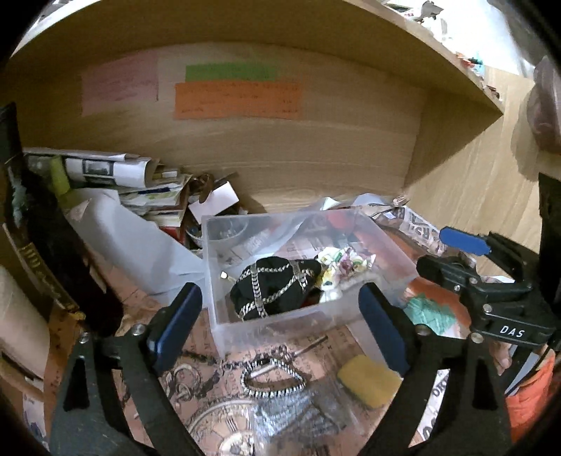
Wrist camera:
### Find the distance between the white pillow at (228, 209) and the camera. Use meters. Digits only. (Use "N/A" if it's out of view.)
N/A

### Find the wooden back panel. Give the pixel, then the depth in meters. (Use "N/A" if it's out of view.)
(315, 158), 0.393 m

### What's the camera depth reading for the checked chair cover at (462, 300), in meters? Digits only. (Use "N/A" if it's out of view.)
N/A

